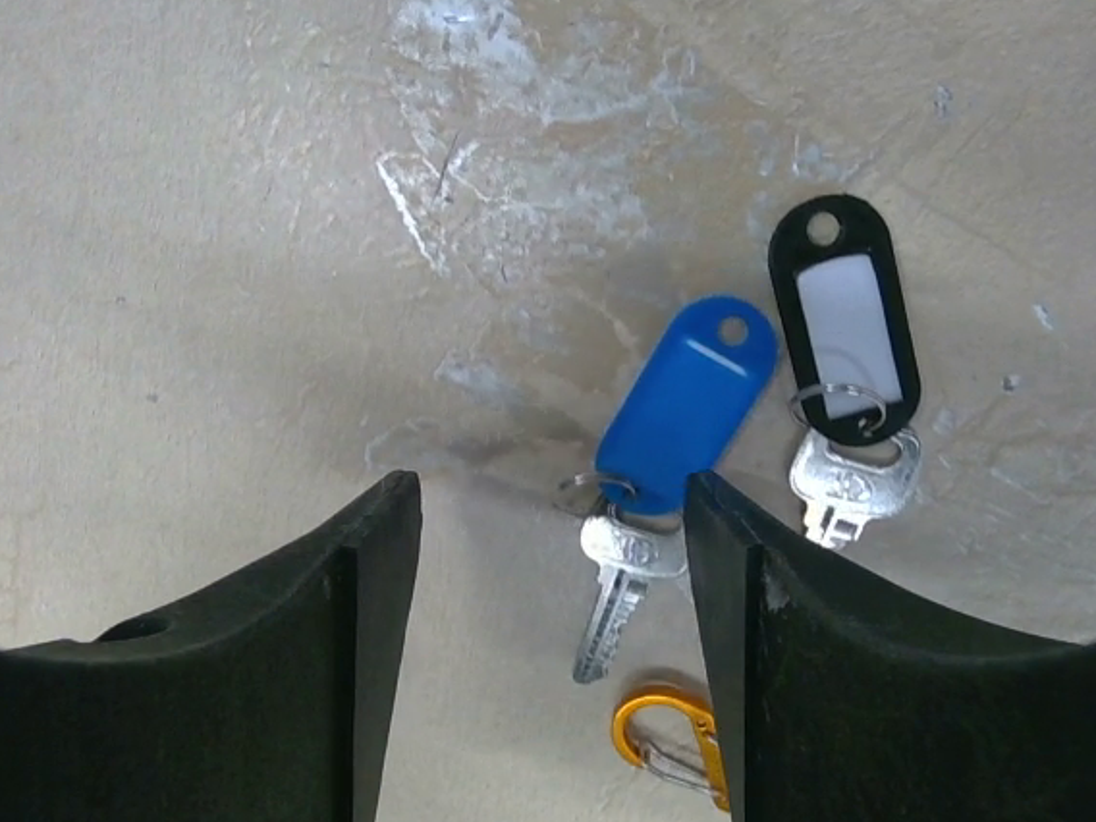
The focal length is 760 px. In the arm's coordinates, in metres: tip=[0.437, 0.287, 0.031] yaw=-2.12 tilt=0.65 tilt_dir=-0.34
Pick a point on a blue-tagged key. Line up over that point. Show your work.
Blue-tagged key: pixel (689, 402)
Where the gripper would land: (561, 463)
Offset right in the image: about 0.026 m
Offset up in the image: about 0.016 m
Image right, in the arm's axes = (cos(yaw), sin(yaw)) = (cos(-2.12), sin(-2.12)) = (-0.522, -0.853)
Image up, in the arm's axes = (-sin(yaw), cos(yaw)) = (0.853, -0.522)
Move = offset right * image right + offset up * image up = 0.026 * (-0.522, -0.853) + 0.016 * (0.853, -0.522) = (0.000, -0.031) m
New position = tip + move = (0.437, 0.287) + (0.000, -0.031) = (0.437, 0.256) m
Distance to move = sqrt(0.000^2 + (-0.031)^2) = 0.031 m
Already lined up (within 0.02 m)? 0.031 >= 0.02, so no
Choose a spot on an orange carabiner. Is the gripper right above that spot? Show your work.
Orange carabiner: pixel (670, 734)
Where the gripper would land: (561, 463)
Offset right in the image: about 0.026 m
Offset up in the image: about -0.067 m
Image right, in the arm's axes = (cos(yaw), sin(yaw)) = (cos(-2.12), sin(-2.12)) = (-0.522, -0.853)
Image up, in the arm's axes = (-sin(yaw), cos(yaw)) = (0.853, -0.522)
Move = offset right * image right + offset up * image up = 0.026 * (-0.522, -0.853) + (-0.067) * (0.853, -0.522) = (-0.071, 0.013) m
New position = tip + move = (0.437, 0.287) + (-0.071, 0.013) = (0.366, 0.300) m
Distance to move = sqrt((-0.071)^2 + 0.013^2) = 0.072 m
Lined up (within 0.02 m)? 0.072 >= 0.02, so no
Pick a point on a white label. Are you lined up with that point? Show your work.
White label: pixel (846, 330)
Where the gripper would land: (561, 463)
Offset right in the image: about 0.055 m
Offset up in the image: about 0.031 m
Image right, in the arm's axes = (cos(yaw), sin(yaw)) = (cos(-2.12), sin(-2.12)) = (-0.522, -0.853)
Image up, in the arm's axes = (-sin(yaw), cos(yaw)) = (0.853, -0.522)
Move = offset right * image right + offset up * image up = 0.055 * (-0.522, -0.853) + 0.031 * (0.853, -0.522) = (-0.002, -0.063) m
New position = tip + move = (0.437, 0.287) + (-0.002, -0.063) = (0.435, 0.224) m
Distance to move = sqrt((-0.002)^2 + (-0.063)^2) = 0.063 m
Lined up (within 0.02 m)? 0.063 >= 0.02, so no
